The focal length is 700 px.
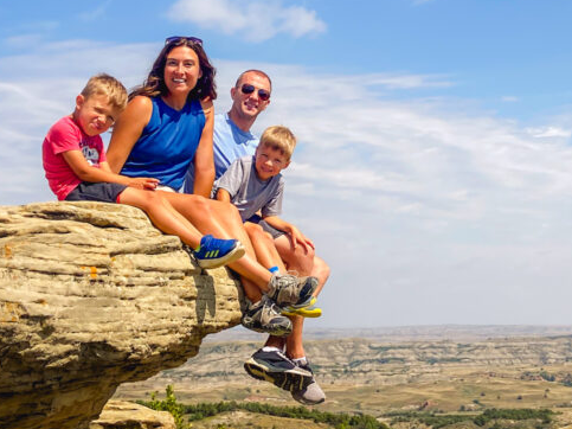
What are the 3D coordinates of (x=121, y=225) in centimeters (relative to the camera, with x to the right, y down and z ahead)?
(-149, 7, 692)

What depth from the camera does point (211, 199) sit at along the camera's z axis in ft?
24.3

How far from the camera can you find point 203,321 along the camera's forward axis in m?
7.26

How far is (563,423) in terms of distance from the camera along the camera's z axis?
75942 millimetres

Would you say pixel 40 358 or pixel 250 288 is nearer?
pixel 40 358

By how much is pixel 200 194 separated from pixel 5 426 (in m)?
2.68

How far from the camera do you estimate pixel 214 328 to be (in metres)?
7.33

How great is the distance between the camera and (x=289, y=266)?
758 cm

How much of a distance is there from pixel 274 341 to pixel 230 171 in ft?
5.90

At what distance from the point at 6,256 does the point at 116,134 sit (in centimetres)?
151

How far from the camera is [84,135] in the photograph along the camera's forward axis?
23.7ft

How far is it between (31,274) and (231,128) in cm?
279

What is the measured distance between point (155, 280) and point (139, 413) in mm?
9476

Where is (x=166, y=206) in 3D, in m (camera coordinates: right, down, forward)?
(-1.13, -0.10, 7.14)

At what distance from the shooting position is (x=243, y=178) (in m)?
7.54

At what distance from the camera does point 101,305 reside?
6.61m

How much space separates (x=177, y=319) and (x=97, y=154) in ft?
5.99

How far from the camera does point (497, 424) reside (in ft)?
252

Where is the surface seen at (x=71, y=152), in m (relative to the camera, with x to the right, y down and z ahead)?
(-1.97, -0.61, 6.93)
